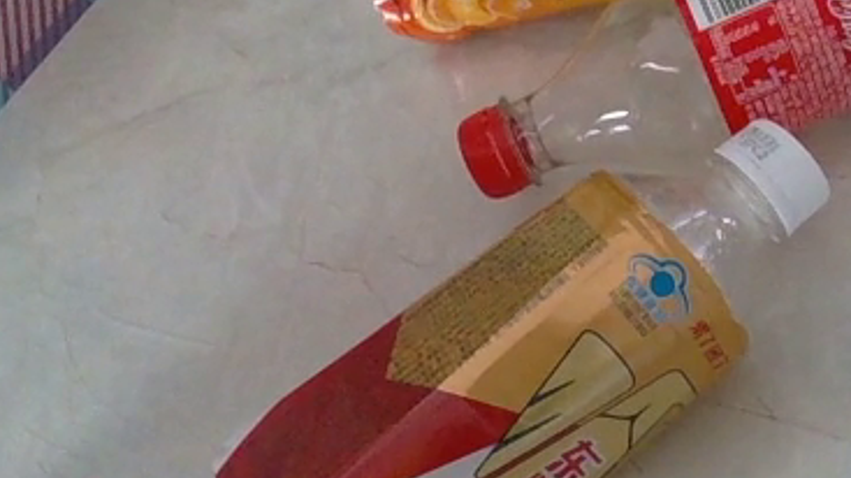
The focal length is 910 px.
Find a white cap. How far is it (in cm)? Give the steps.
Position in the image: (761, 151)
Endpoints: (744, 129), (812, 211)
Size in pixels = sqrt((812 - 744)**2 + (211 - 129)**2) = 107 px
Real size ~ 2.9 cm
Depth = focal length * real size / size in pixels = 910 * 2.9 / 107 = 24.7 cm
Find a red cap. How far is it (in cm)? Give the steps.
Position in the image: (495, 151)
Endpoints: (475, 112), (511, 193)
Size in pixels = sqrt((511 - 475)**2 + (193 - 112)**2) = 89 px
Real size ~ 2.9 cm
Depth = focal length * real size / size in pixels = 910 * 2.9 / 89 = 29.7 cm
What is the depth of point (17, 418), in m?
0.409
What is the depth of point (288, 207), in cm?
39.6
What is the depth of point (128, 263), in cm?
43.2
